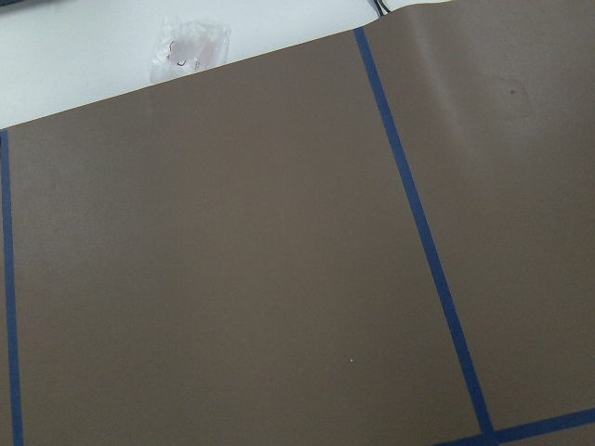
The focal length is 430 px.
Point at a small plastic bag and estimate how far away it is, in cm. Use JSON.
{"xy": [190, 45], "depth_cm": 59.0}
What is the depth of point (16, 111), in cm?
60.0
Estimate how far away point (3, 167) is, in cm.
46.3
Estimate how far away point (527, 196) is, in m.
0.39
